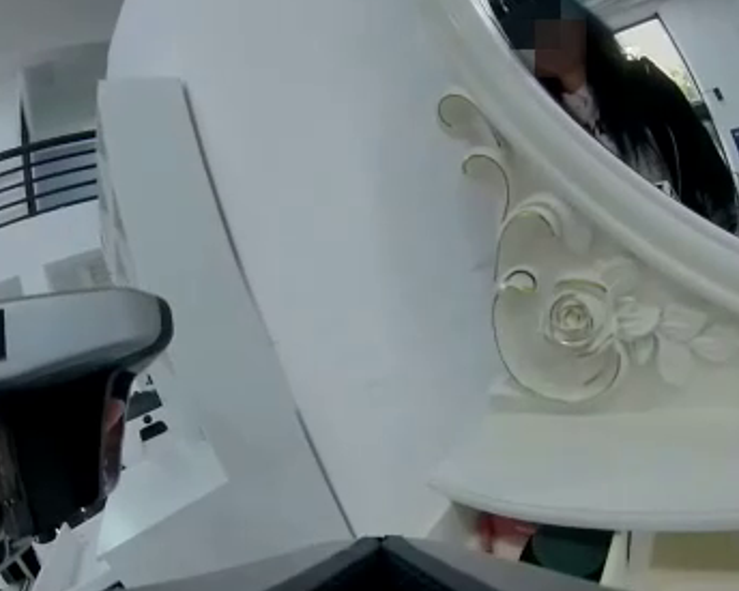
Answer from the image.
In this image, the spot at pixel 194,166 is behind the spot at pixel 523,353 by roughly 566 mm.
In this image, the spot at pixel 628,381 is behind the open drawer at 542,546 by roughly 57 mm.
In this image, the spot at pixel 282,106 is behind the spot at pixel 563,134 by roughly 358 mm.
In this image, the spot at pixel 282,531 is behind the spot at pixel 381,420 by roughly 134 mm.
